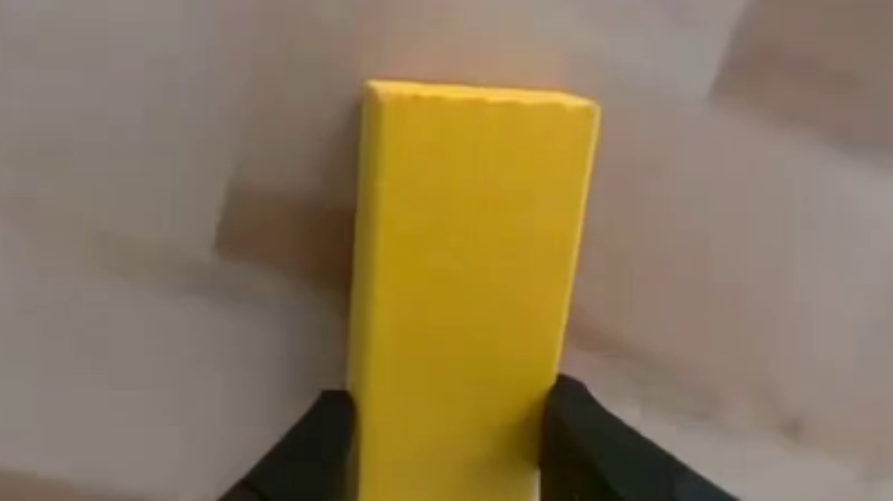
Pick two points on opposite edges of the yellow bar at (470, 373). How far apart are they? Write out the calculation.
True span ~ 2.8 cm
Endpoints: (349, 366), (554, 379)
Apparent span = sqrt((554 - 349)**2 + (379 - 366)**2) = 205 px
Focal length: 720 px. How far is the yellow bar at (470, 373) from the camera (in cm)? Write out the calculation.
Depth = focal length * true span / apparent span = 720 * 2.8 / 205 = 9.8 cm
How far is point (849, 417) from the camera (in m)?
0.124
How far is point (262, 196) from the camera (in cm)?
10.1
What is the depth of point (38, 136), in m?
0.095
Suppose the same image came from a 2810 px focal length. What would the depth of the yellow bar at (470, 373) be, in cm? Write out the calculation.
Depth = focal length * true span / apparent span = 2810 * 2.8 / 205 = 38.4 cm
